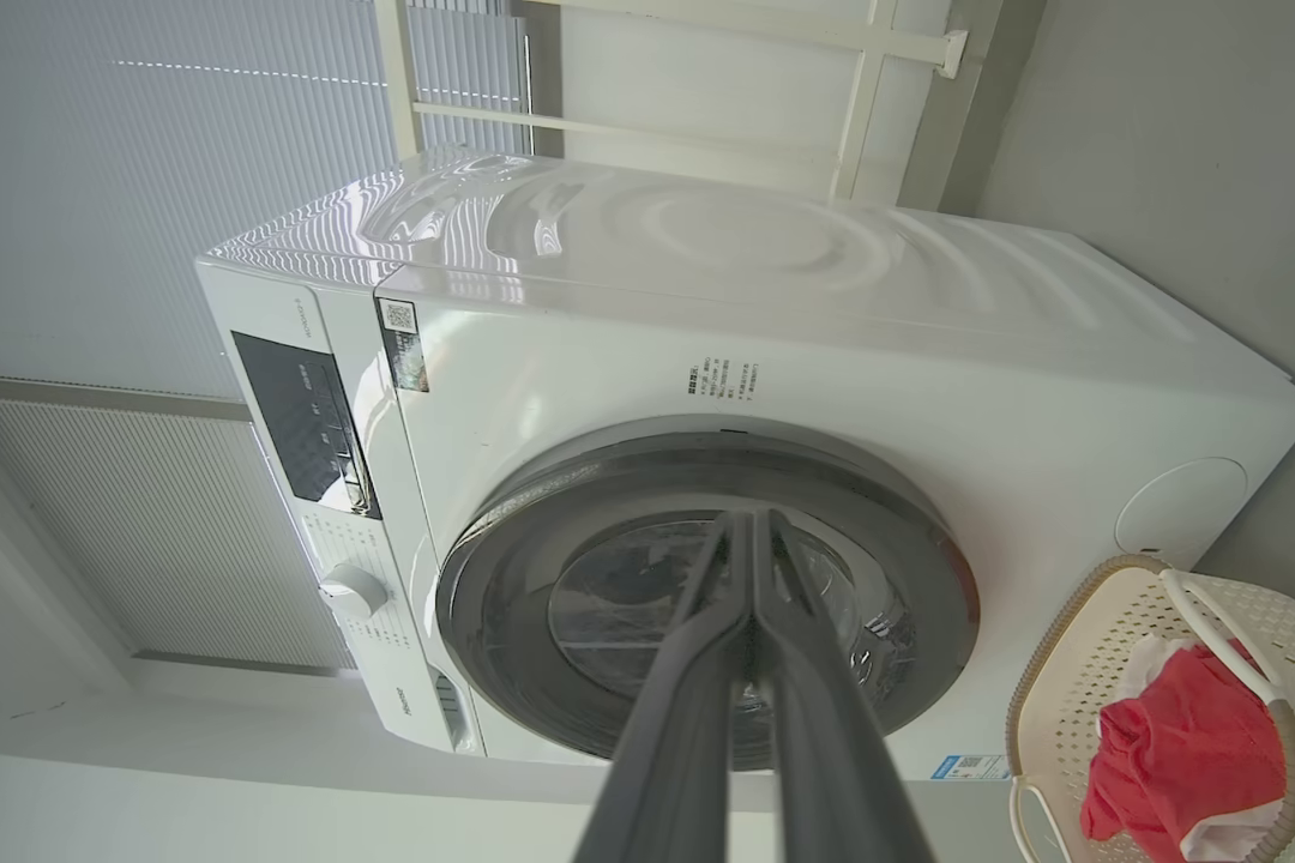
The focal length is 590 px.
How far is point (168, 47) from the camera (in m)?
1.03
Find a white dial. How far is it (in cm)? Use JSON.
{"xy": [353, 591], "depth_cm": 53.7}
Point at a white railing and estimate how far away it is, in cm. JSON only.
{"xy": [869, 37], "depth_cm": 105.4}
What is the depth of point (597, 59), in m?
1.12
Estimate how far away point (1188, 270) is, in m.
0.59
